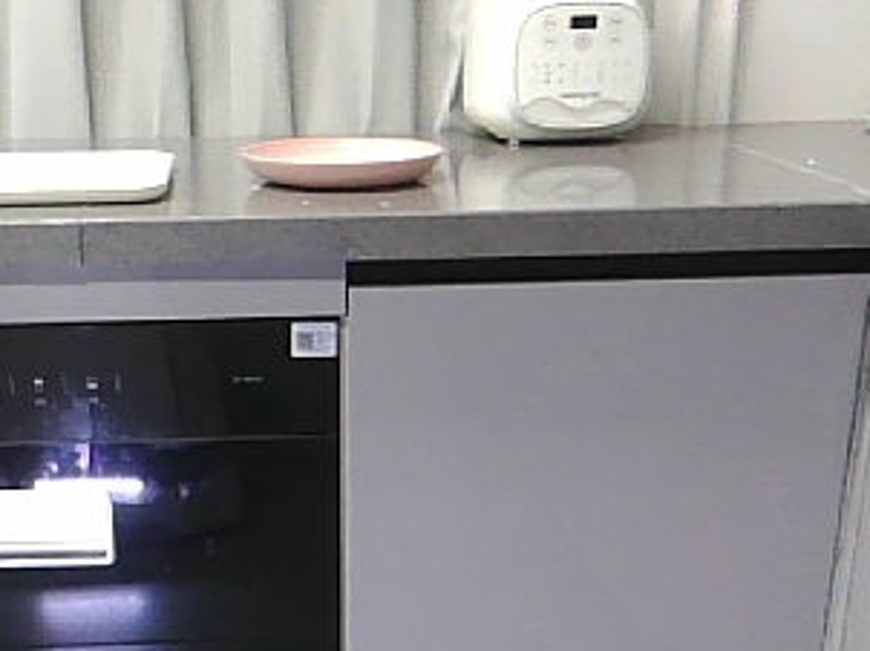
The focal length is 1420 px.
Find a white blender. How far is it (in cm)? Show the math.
Position in the image: (560, 12)
Edges: (468, 11), (649, 11)
Size in the image = 649 - 468 = 181 px
Physical size ~ 20.0 cm
Depth = focal length * physical size / size in the image = 1420 * 20.0 / 181 = 156.9 cm
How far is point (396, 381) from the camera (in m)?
1.261
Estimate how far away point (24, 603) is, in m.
1.337
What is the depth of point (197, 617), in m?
1.349
